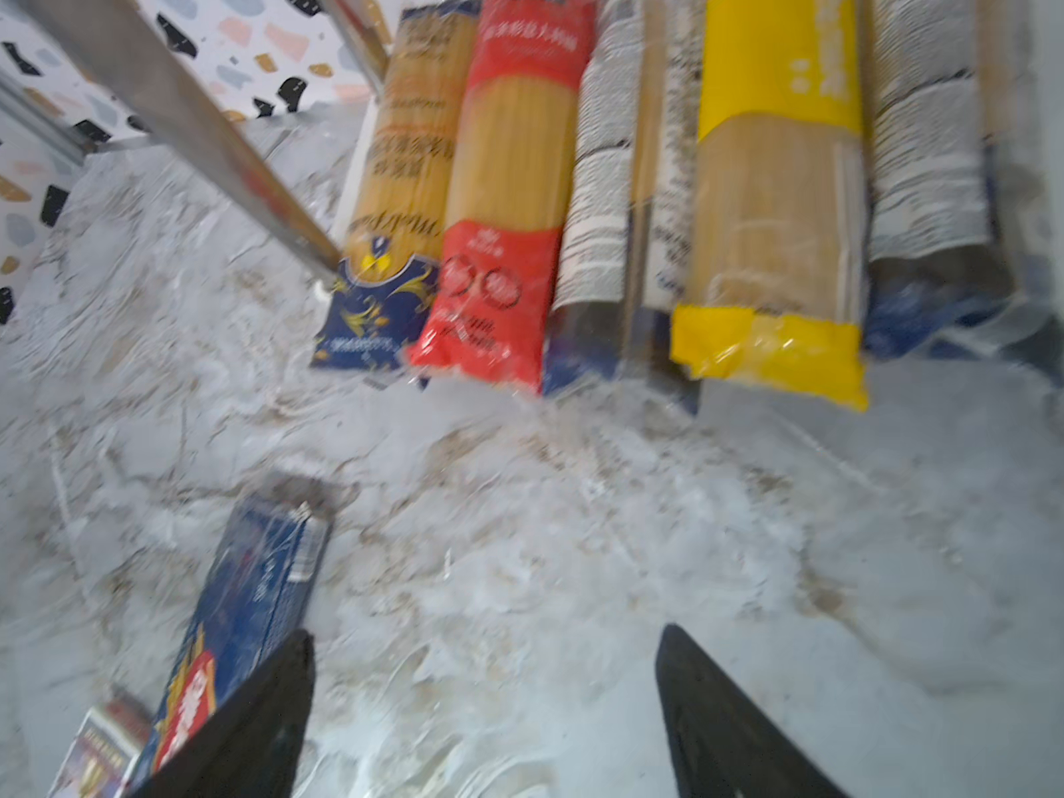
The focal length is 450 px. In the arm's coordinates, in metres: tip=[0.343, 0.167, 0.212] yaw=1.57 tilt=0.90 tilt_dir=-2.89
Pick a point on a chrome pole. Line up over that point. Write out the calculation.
Chrome pole: at (108, 40)
Going straight down, the gripper lands at: (581, 612)
Offset right in the image ≈ -0.138 m
Offset up in the image ≈ 0.198 m
Image right, in the arm's axes = (cos(yaw), sin(yaw)) = (cos(1.57), sin(1.57)) = (0.001, 1.000)
Image up, in the arm's axes = (-sin(yaw), cos(yaw)) = (-1.000, 0.001)
Move = offset right · image right + offset up · image up = -0.138 · (0.001, 1.000) + 0.198 · (-1.000, 0.001) = (-0.198, -0.138) m
New position = tip + move = (0.343, 0.167) + (-0.198, -0.138) = (0.145, 0.029) m
Length of the move = √((-0.198)² + (-0.138)²) = 0.241 m
Lined up before moving (within 0.02 m)? 0.241 ≥ 0.02, so no
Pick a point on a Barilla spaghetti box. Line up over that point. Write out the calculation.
Barilla spaghetti box: at (250, 608)
Going straight down, the gripper lands at: (581, 612)
Offset right in the image ≈ -0.205 m
Offset up in the image ≈ 0.004 m
Image right, in the arm's axes = (cos(yaw), sin(yaw)) = (cos(1.57), sin(1.57)) = (0.001, 1.000)
Image up, in the arm's axes = (-sin(yaw), cos(yaw)) = (-1.000, 0.001)
Move = offset right · image right + offset up · image up = -0.205 · (0.001, 1.000) + 0.004 · (-1.000, 0.001) = (-0.004, -0.205) m
New position = tip + move = (0.343, 0.167) + (-0.004, -0.205) = (0.339, -0.038) m
Length of the move = √((-0.004)² + (-0.205)²) = 0.205 m
Lined up before moving (within 0.02 m)? 0.205 ≥ 0.02, so no
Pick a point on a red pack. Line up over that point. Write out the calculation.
Red pack: at (485, 328)
Going straight down, the gripper lands at: (581, 612)
Offset right in the image ≈ -0.025 m
Offset up in the image ≈ 0.127 m
Image right, in the arm's axes = (cos(yaw), sin(yaw)) = (cos(1.57), sin(1.57)) = (0.001, 1.000)
Image up, in the arm's axes = (-sin(yaw), cos(yaw)) = (-1.000, 0.001)
Move = offset right · image right + offset up · image up = -0.025 · (0.001, 1.000) + 0.127 · (-1.000, 0.001) = (-0.127, -0.025) m
New position = tip + move = (0.343, 0.167) + (-0.127, -0.025) = (0.216, 0.142) m
Length of the move = √((-0.127)² + (-0.025)²) = 0.129 m
Lined up before moving (within 0.02 m)? 0.129 ≥ 0.02, so no
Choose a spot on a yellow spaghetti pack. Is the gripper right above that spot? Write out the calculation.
Yellow spaghetti pack: at (769, 311)
Going straight down, the gripper lands at: (581, 612)
Offset right in the image ≈ 0.099 m
Offset up in the image ≈ 0.110 m
Image right, in the arm's axes = (cos(yaw), sin(yaw)) = (cos(1.57), sin(1.57)) = (0.001, 1.000)
Image up, in the arm's axes = (-sin(yaw), cos(yaw)) = (-1.000, 0.001)
Move = offset right · image right + offset up · image up = 0.099 · (0.001, 1.000) + 0.110 · (-1.000, 0.001) = (-0.110, 0.099) m
New position = tip + move = (0.343, 0.167) + (-0.110, 0.099) = (0.233, 0.266) m
Length of the move = √((-0.110)² + 0.099²) = 0.148 m
Lined up (within 0.02 m)? 0.148 ≥ 0.02, so no
